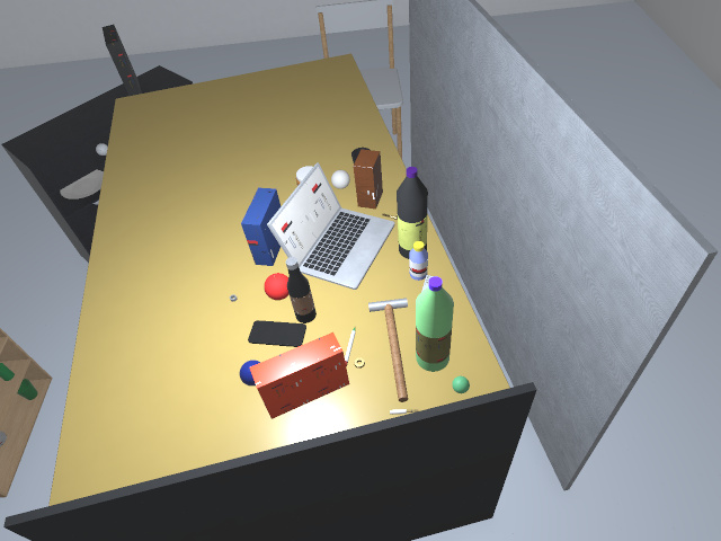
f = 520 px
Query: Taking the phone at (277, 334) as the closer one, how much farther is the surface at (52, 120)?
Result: 103 cm
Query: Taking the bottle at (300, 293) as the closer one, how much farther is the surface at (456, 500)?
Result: 23 cm
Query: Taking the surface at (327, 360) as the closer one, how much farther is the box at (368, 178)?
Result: 46 cm
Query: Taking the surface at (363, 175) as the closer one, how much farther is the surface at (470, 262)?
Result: 72 cm
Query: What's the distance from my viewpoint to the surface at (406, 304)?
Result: 148 cm
